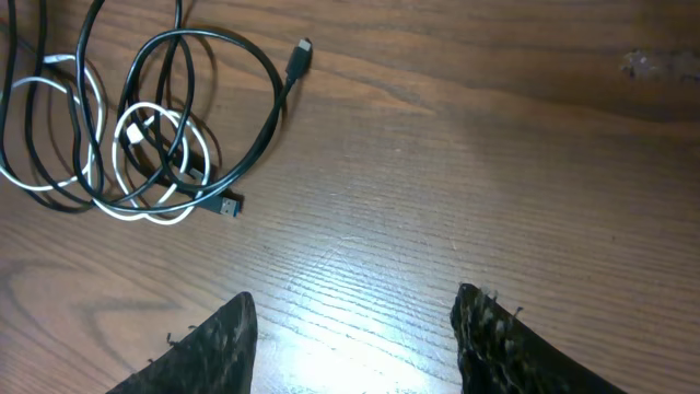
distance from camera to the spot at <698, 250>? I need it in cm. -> 19.2 centimeters
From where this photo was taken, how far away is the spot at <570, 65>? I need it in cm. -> 20.8 centimeters
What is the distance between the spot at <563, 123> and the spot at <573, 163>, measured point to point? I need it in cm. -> 2.5 centimeters
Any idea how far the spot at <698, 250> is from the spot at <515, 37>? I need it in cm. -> 15.6 centimeters
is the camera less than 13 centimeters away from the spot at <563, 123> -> no
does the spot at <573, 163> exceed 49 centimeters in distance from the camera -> no
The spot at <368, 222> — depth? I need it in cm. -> 24.2 centimeters
